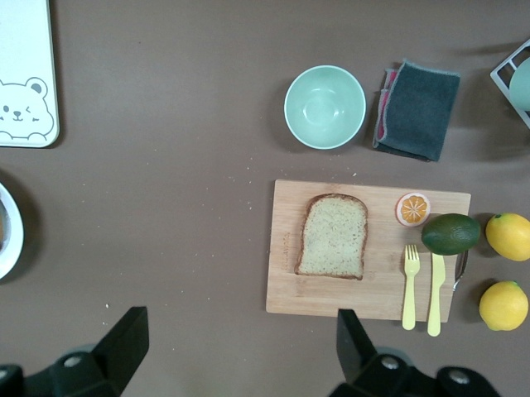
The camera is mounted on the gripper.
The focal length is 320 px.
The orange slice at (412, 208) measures 6 cm across.
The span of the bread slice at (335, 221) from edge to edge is 11 cm.
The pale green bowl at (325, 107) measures 12 cm across.
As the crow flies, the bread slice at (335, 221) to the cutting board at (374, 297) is 16 cm.
